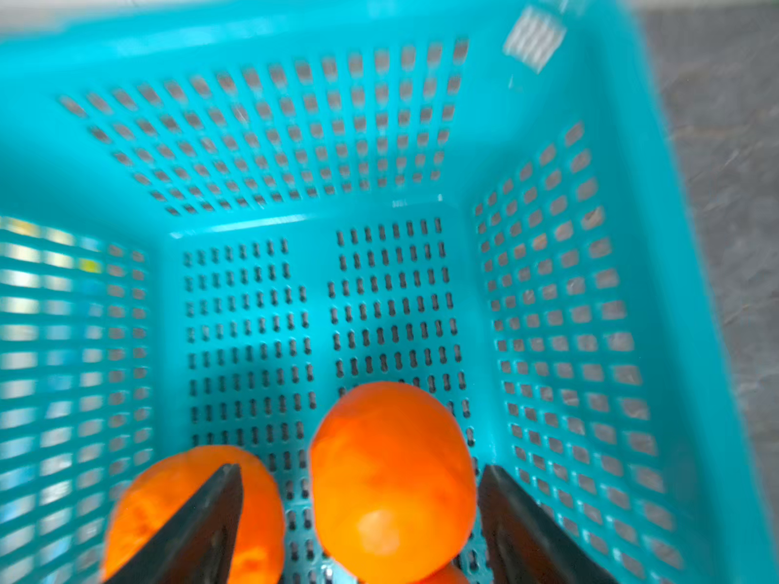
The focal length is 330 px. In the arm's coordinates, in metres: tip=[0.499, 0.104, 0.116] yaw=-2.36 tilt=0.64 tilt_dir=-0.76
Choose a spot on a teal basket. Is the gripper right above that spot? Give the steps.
Teal basket: at (269, 34)
Going straight down, the gripper lands at: (374, 415)
Offset right in the picture: about -0.037 m
Offset up in the picture: about 0.137 m
Picture right, in the arm's axes = (cos(yaw), sin(yaw)) = (cos(-2.36), sin(-2.36)) = (-0.710, -0.704)
Picture up, in the arm's axes = (-sin(yaw), cos(yaw)) = (0.704, -0.710)
Move = offset right * picture right + offset up * picture up = -0.037 * (-0.710, -0.704) + 0.137 * (0.704, -0.710) = (0.123, -0.071) m
Goal = tip + move = (0.499, 0.104) + (0.123, -0.071) = (0.622, 0.033) m
Length of the move = sqrt(0.123^2 + (-0.071)^2) = 0.142 m
Lined up (within 0.02 m)? 0.142 >= 0.02, so no
